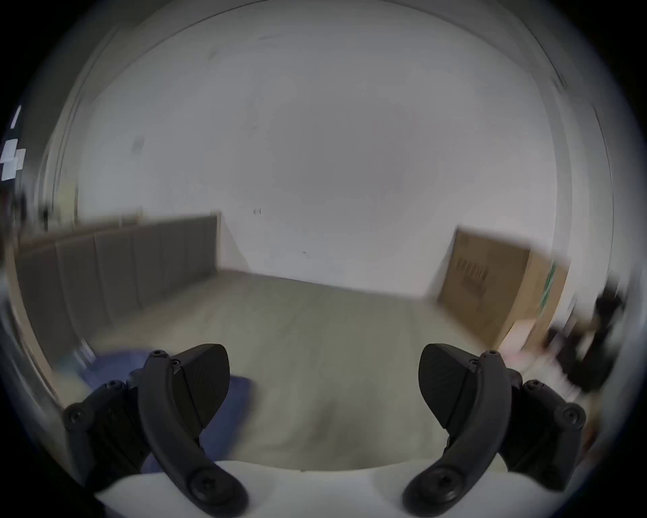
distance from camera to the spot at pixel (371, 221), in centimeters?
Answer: Approximately 106.6 cm
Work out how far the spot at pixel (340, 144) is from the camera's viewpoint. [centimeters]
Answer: Approximately 96.4 cm
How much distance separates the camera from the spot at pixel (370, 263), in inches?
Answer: Approximately 44.3 in
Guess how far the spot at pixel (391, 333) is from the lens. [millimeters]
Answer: Approximately 708 mm
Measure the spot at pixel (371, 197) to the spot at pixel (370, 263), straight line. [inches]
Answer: Approximately 15.2 in
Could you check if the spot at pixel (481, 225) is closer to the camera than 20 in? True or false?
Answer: False
